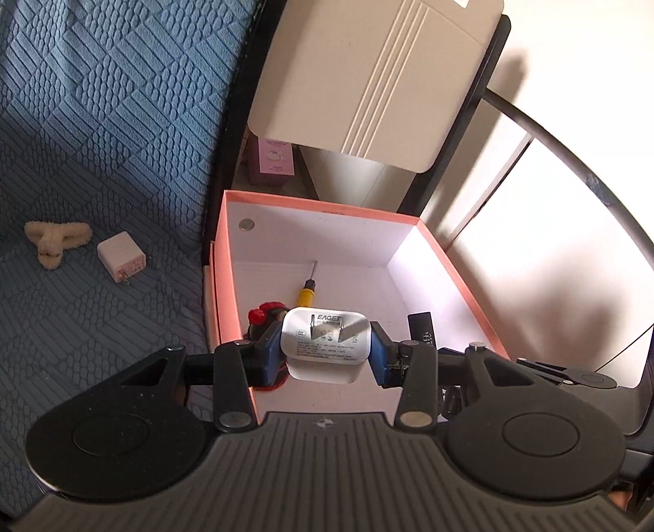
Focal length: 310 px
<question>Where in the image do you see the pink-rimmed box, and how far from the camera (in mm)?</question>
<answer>(327, 207), 400 millimetres</answer>
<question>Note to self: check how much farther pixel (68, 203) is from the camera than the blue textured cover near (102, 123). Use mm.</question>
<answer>44</answer>
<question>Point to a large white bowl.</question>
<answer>No large white bowl in view.</answer>
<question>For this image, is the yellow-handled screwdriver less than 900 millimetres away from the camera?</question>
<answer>Yes.</answer>
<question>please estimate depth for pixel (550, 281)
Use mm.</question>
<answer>387</answer>
